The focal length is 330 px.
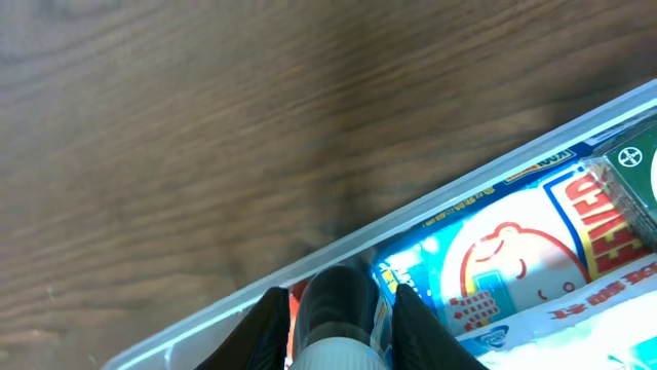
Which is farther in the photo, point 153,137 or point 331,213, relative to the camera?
point 153,137

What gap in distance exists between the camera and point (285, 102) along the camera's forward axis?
220 millimetres

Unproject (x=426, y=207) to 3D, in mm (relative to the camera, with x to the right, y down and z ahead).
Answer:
(55, 13, 195)

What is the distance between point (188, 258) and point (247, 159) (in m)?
0.09

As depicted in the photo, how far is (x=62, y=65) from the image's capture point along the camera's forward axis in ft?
0.86

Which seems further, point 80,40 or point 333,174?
point 80,40

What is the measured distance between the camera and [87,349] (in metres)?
0.27

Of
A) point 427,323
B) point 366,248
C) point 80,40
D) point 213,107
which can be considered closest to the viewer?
point 427,323

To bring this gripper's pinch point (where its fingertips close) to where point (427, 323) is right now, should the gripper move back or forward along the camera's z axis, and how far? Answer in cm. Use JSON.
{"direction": "back", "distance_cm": 2.5}

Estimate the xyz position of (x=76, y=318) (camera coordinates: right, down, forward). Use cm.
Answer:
(-20.7, 10.8, 26.7)

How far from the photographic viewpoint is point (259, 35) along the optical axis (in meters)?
0.22

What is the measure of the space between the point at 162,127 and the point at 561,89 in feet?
0.84

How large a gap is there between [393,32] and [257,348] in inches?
7.65

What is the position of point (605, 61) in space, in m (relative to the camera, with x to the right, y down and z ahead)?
(0.147, -0.067, 0.177)

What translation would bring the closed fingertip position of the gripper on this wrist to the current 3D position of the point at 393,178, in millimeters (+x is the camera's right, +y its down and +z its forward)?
(39, -38, 110)

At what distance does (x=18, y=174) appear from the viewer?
0.28 meters

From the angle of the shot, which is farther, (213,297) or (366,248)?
(213,297)

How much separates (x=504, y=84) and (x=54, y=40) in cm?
33.3

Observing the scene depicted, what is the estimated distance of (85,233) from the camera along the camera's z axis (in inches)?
10.32

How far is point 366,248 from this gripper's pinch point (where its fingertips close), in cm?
10.7

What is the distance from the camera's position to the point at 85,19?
255mm

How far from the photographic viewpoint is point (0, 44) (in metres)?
0.28

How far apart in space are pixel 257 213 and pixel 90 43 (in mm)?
189

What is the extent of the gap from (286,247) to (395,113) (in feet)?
0.36

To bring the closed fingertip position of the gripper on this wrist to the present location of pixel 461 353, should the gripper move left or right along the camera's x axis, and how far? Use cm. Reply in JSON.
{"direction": "right", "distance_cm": 2.4}

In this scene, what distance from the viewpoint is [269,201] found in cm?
22.5

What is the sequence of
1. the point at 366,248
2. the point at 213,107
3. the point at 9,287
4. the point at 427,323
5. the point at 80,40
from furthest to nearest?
the point at 9,287
the point at 80,40
the point at 213,107
the point at 366,248
the point at 427,323
